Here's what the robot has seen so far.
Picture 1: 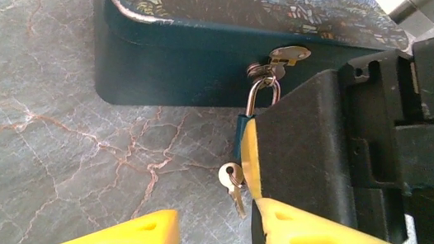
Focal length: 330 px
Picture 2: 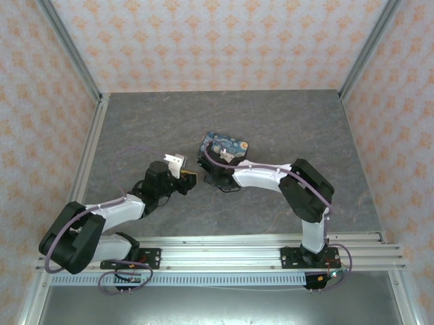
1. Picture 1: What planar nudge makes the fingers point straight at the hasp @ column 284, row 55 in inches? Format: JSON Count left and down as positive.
{"left_in": -1.3, "down_in": -0.8}
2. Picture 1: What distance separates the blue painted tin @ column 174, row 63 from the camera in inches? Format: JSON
{"value_in": 5.9}
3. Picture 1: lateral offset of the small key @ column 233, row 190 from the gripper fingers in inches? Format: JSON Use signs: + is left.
{"left_in": -0.4}
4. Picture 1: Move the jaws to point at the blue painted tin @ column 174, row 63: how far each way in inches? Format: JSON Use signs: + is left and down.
{"left_in": 0.7, "down_in": -0.8}
